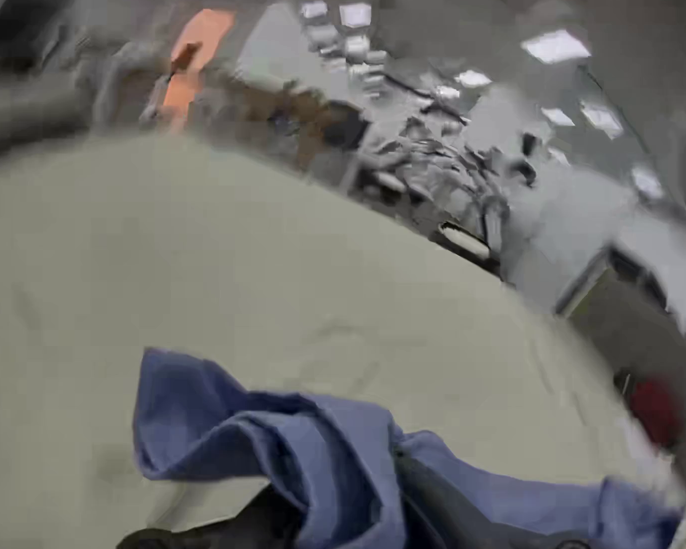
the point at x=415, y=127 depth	131.4 in
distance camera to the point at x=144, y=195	18.6 in
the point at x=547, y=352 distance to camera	24.2 in
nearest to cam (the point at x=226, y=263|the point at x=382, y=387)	the point at x=382, y=387
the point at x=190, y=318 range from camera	11.0 in
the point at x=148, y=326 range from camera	9.6 in
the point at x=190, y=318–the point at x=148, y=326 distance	1.9 in
